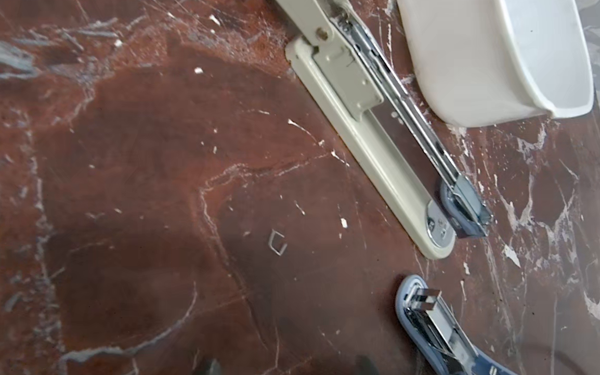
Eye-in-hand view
Which sits further from the lens, the small stapler @ (453, 337) or the single loose staple @ (277, 243)?
=> small stapler
Estimate the distance between the camera and pixel (394, 327). (in cm) Just the number.
=> 19.2
Is the distance from the camera to pixel (504, 333) greater than the distance to pixel (384, 219)? (yes/no)
=> Yes
distance camera pixel (89, 1)
(in cm) Just the number.
=> 12.0
Is pixel (179, 370) at less than 5.9 centimetres from the camera? (yes/no)
=> No
